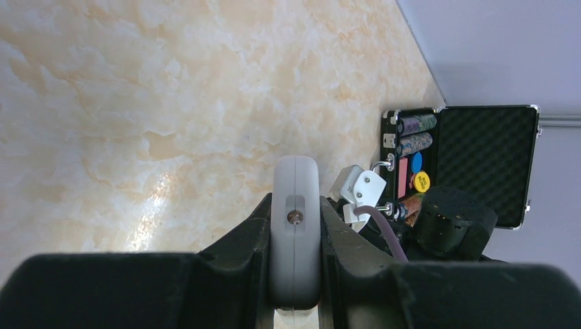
Work out how far the spot at pixel 279,31 is from the camera's viewpoint. Give it in centimetres.
Answer:
38.9
What's farther from the viewpoint: the spot at pixel 445,58 or the spot at pixel 397,84?
Answer:
spot at pixel 445,58
distance camera the spot at pixel 329,44
Give it in centimetres.
Answer:
46.6
The spot at pixel 421,133 and the spot at pixel 223,91: which is further from the camera?
Answer:
spot at pixel 421,133
In this image, is the spot at pixel 190,79 over 40 centimetres away from the camera? (Y/N)
Answer:
N
